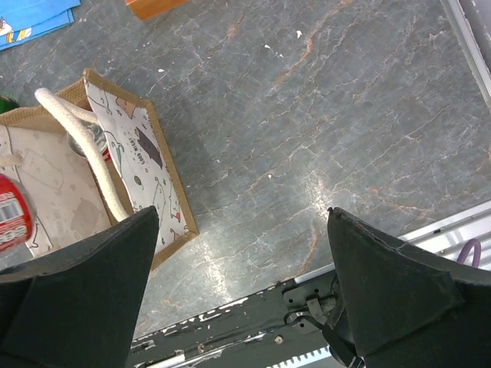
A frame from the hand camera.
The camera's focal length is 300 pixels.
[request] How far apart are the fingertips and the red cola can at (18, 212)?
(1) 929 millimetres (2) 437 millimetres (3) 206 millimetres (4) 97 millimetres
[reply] (3)
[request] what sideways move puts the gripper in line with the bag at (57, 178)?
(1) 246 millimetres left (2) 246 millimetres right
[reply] (1)
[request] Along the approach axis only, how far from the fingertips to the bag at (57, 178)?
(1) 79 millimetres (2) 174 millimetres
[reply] (2)
